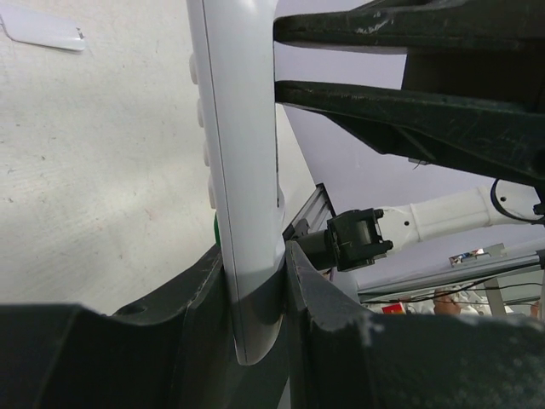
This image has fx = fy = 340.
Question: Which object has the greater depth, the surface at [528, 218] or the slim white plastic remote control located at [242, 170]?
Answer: In terms of distance to the camera, between the surface at [528, 218] and the slim white plastic remote control located at [242, 170] the larger belongs to the surface at [528, 218].

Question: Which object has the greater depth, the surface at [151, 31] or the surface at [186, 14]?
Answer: In terms of distance to the camera, between the surface at [151, 31] and the surface at [186, 14] the larger belongs to the surface at [186, 14].

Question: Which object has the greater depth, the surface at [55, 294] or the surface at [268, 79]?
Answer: In terms of distance to the camera, between the surface at [55, 294] and the surface at [268, 79] the larger belongs to the surface at [55, 294].

